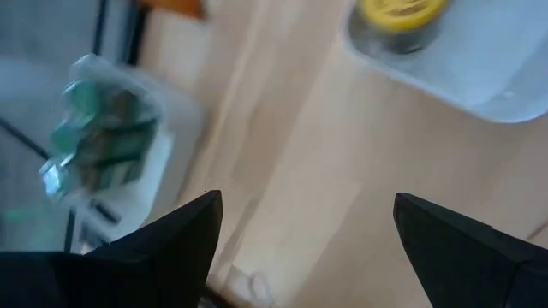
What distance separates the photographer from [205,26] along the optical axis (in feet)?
1.082

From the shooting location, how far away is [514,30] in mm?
221

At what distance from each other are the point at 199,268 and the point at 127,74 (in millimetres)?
273

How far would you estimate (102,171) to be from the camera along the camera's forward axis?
0.336 metres

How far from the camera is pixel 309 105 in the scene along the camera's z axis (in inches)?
11.77

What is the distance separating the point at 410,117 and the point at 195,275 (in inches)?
9.75

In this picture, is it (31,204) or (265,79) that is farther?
(31,204)

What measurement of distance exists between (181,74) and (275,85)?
0.433 feet

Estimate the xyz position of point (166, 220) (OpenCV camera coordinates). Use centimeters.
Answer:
(-3.1, 1.8, 7.8)

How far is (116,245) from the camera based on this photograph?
64mm

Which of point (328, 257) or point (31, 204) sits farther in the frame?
point (31, 204)

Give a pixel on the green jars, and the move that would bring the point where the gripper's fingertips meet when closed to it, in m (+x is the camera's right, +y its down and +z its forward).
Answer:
(101, 136), offset (-0.202, -0.041, 0.192)

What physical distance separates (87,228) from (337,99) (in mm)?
442

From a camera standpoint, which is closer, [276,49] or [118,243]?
[118,243]

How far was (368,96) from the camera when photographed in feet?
0.902

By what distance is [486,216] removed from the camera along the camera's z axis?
0.254 m

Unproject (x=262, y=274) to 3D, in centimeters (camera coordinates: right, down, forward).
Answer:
(-1.9, 15.4, 36.3)

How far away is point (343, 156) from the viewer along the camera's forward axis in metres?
0.295
